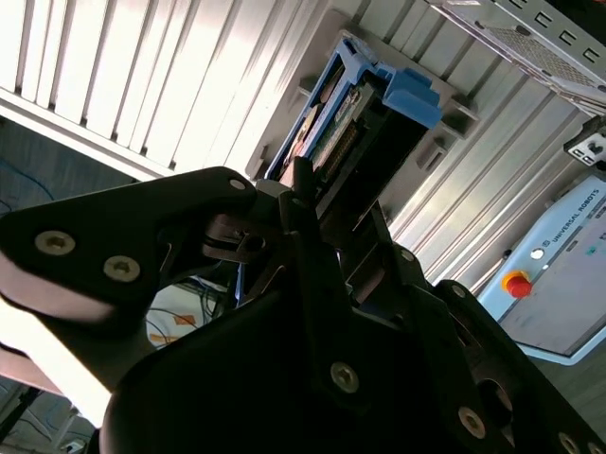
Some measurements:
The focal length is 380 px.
**depth from camera for the point at 592,416
[A] 115 centimeters
[B] 210 centimeters**
B

**depth from camera for the point at 491,208
[A] 26 centimeters
[B] 50 centimeters**
B

**depth from camera for the point at 62,216
[A] 7 centimeters
[B] 15 centimeters
[C] 29 centimeters
[D] 4 centimeters**
A

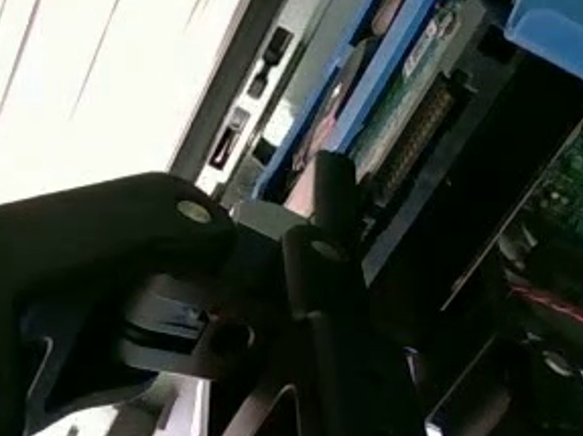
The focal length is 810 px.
**depth from camera for the point at 313,67
[A] 19 centimeters
[B] 30 centimeters
[C] 12 centimeters
[D] 49 centimeters**
B

**depth from camera for the point at 100,242
[A] 10 centimeters
[B] 16 centimeters**
A

**depth from camera for the point at 232,102
[A] 7 centimeters
[B] 19 centimeters
[C] 30 centimeters
[D] 12 centimeters**
C

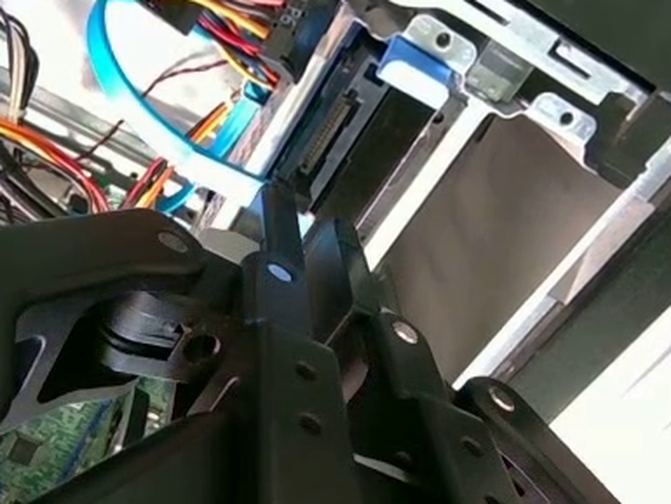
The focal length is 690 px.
**depth from camera for the point at 603,37
[A] 15 centimeters
[B] 25 centimeters**
A

**depth from camera for the point at 619,142
[A] 9 centimeters
[B] 31 centimeters
[C] 17 centimeters**
C

**depth from camera for the point at 595,354
[A] 18 centimeters
[B] 30 centimeters**
A

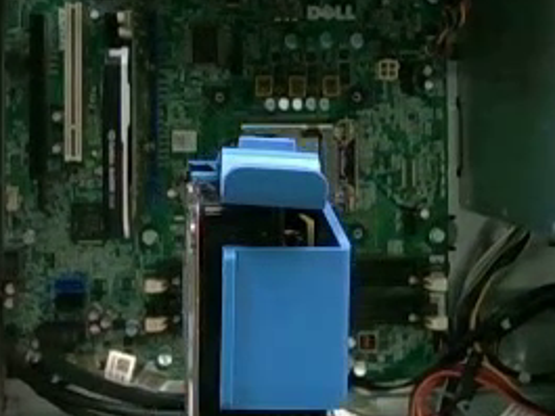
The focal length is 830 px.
**depth from camera for the point at 283,61
[A] 45 centimeters
[B] 68 centimeters**
A

**depth from camera for the point at 176,21
[A] 44 centimeters
[B] 26 centimeters**
A

**depth from camera for the point at 17,61
[A] 24 centimeters
[B] 82 centimeters
[C] 44 centimeters
[D] 152 centimeters**
C

